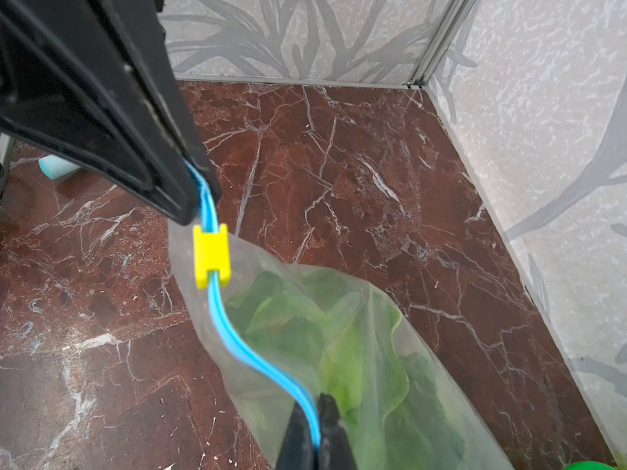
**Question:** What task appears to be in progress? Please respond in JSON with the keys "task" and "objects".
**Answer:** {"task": "handling the zip strip of a plastic bag, apparently to open or close it", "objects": ["translucent bag with green contents", "blue strip", "yellow slider"]}

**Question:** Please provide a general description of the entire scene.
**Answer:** A translucent plastic bag containing what appear to be green leaves lies on a veined, marble-patterned surface, with a blue strip and a small yellow piece near its opening. Black gripper parts are visible at the upper left and at the bottom of the view. Pale panels with grey branch-like patterns border the surface at the back and on the right.

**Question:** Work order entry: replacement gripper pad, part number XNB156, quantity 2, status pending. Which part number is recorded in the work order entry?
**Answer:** XNB156

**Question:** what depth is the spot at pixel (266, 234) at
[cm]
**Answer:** Depth: 42.0 cm.

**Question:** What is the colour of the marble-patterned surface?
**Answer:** Reddish-brown with pale veins

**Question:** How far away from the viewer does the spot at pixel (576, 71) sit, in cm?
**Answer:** 42.2 cm or so.

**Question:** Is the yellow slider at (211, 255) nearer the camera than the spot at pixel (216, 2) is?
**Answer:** Yes.

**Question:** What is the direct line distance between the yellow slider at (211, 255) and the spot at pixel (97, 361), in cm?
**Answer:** 31.7 cm or so.

